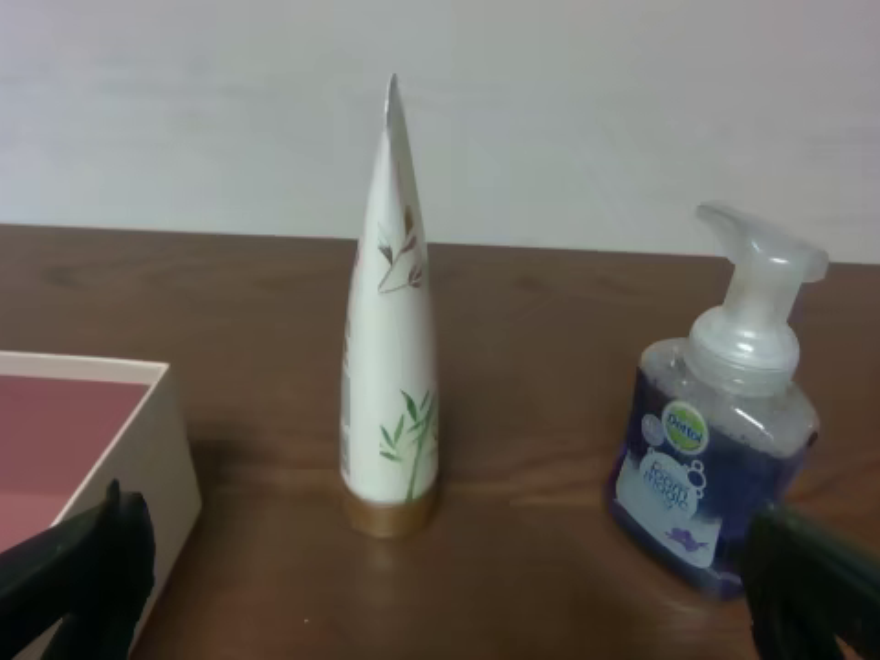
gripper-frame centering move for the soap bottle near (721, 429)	Right 0.11 m, down 0.07 m
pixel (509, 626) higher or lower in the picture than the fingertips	Lower
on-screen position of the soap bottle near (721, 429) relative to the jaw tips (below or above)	Above
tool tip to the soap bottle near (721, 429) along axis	0.13 m
